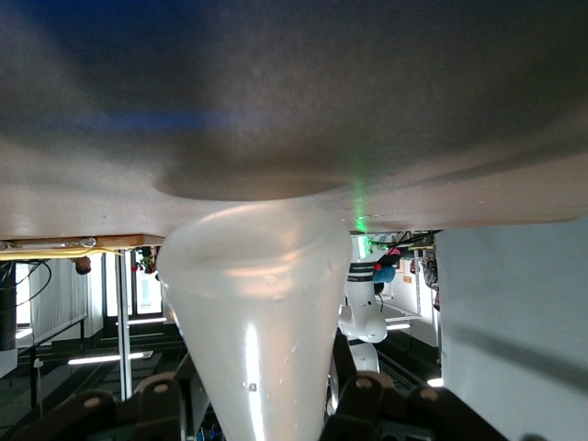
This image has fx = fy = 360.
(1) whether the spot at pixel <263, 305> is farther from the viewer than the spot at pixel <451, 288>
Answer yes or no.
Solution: No
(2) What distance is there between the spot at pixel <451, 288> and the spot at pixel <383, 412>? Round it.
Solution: Approximately 85 inches
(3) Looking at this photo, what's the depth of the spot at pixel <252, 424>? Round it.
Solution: Approximately 5 inches
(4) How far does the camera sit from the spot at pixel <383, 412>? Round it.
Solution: Approximately 4 inches
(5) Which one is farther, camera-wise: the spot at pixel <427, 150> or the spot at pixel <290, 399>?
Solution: The spot at pixel <290, 399>
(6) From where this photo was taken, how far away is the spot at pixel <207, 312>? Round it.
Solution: Approximately 4 inches
